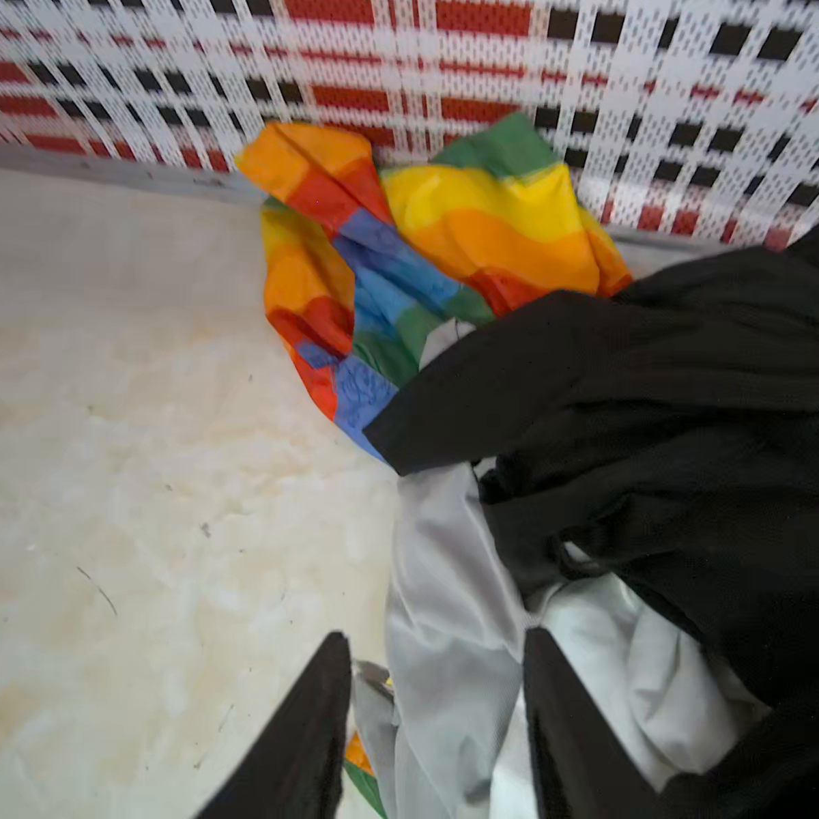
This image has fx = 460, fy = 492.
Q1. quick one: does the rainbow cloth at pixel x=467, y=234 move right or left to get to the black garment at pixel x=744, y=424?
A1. Right.

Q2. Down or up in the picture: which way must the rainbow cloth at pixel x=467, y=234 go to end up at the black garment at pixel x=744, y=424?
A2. Down.

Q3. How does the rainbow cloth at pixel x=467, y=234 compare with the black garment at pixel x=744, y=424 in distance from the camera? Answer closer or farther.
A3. Farther.

